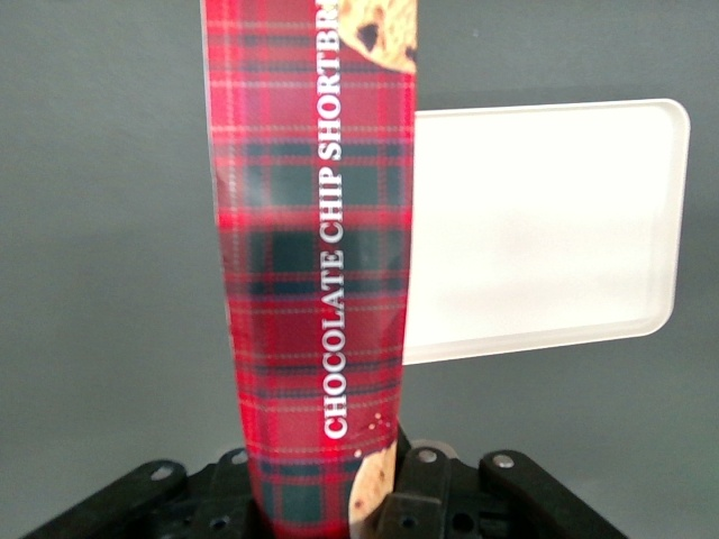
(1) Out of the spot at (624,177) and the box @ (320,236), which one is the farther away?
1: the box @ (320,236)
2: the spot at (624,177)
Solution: 2
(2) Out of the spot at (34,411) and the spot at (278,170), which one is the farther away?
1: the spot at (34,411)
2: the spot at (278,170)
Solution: 1
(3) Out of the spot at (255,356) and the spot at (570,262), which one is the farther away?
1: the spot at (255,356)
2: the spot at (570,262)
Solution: 2
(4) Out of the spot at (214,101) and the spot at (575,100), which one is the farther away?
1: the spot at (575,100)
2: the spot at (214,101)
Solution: 1
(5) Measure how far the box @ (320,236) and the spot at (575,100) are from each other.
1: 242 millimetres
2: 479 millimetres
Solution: 2
